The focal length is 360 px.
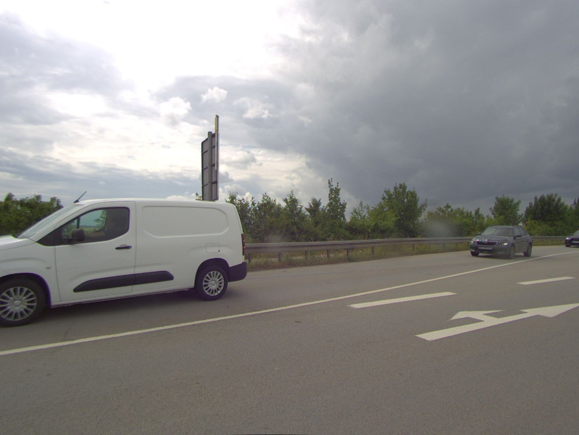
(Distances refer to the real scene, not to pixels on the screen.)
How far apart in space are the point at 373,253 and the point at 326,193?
909 centimetres

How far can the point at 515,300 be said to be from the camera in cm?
736

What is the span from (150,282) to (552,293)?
28.2 feet

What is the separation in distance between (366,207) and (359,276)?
18299 millimetres

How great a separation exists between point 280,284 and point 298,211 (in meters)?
13.0

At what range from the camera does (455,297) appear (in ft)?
24.7

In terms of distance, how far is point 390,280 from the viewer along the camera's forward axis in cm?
958

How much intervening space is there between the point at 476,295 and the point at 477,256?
35.0 feet

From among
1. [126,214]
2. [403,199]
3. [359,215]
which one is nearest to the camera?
[126,214]

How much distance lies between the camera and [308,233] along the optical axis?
2061 cm

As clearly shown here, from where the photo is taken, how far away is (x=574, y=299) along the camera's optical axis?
7.86 m

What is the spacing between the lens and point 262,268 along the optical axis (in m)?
7.32

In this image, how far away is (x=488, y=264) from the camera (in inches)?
544

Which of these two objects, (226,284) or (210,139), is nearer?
(226,284)

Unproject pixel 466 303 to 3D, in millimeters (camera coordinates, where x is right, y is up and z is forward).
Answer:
(3363, -1580, 6951)

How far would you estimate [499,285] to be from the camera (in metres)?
9.16

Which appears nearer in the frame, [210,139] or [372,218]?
[210,139]

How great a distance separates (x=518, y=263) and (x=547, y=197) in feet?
132

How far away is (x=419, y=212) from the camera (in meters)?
29.6

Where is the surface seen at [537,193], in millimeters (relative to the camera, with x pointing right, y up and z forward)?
(31959, 2921, 47617)

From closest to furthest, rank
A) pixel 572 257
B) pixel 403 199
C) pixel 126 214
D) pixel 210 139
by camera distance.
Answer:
pixel 126 214 → pixel 210 139 → pixel 572 257 → pixel 403 199

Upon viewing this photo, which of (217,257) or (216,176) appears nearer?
(217,257)

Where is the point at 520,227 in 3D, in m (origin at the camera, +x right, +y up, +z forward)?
(27.93, -1.14, 44.54)
